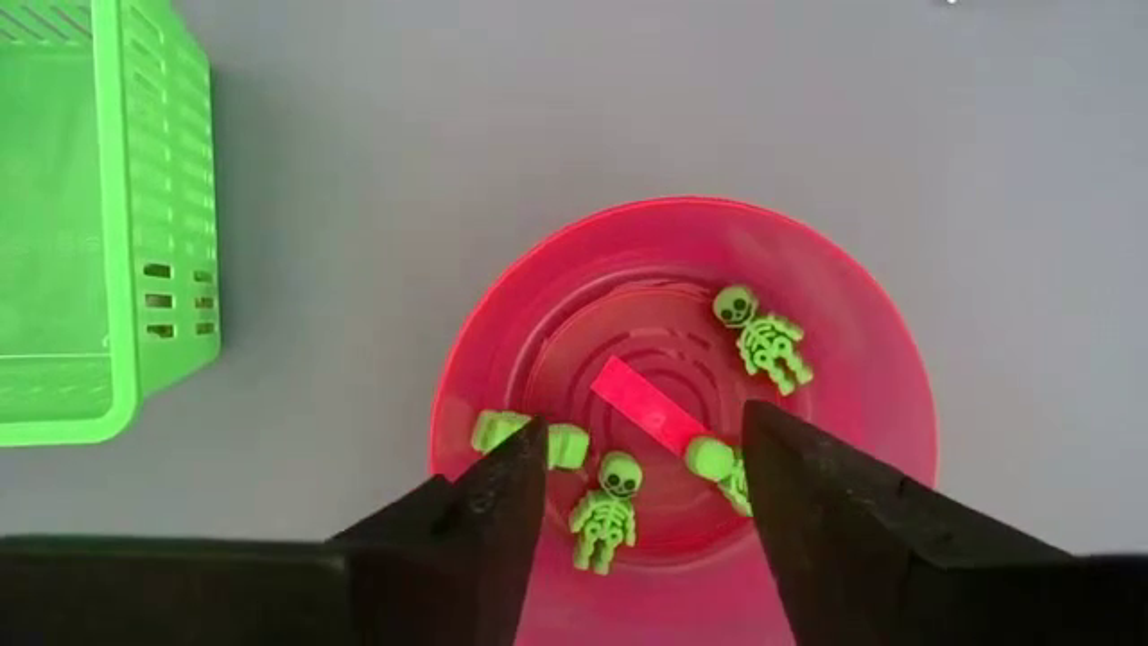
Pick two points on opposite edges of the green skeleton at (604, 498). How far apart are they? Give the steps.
Real size ~ 3.4 cm
Edges: (598, 572), (609, 453)
Apparent size = sqrt((609 - 598)**2 + (572 - 453)**2) = 120 px
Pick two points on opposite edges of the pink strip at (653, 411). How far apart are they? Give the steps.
Real size ~ 3.3 cm
Edges: (601, 371), (689, 440)
Apparent size = sqrt((689 - 601)**2 + (440 - 371)**2) = 112 px
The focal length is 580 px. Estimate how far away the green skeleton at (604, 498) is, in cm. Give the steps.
Depth = focal length * real size / apparent size = 580 * 3.4 / 120 = 16.4 cm
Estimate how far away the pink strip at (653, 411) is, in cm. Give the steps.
Depth = focal length * real size / apparent size = 580 * 3.3 / 112 = 17.1 cm
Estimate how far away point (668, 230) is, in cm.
14.6
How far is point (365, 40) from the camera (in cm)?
17.1
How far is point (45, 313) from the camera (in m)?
0.17
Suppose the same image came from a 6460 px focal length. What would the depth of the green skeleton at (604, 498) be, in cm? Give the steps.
Depth = focal length * real size / apparent size = 6460 * 3.4 / 120 = 183.0 cm
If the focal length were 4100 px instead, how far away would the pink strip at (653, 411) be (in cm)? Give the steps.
Depth = focal length * real size / apparent size = 4100 * 3.3 / 112 = 120.8 cm
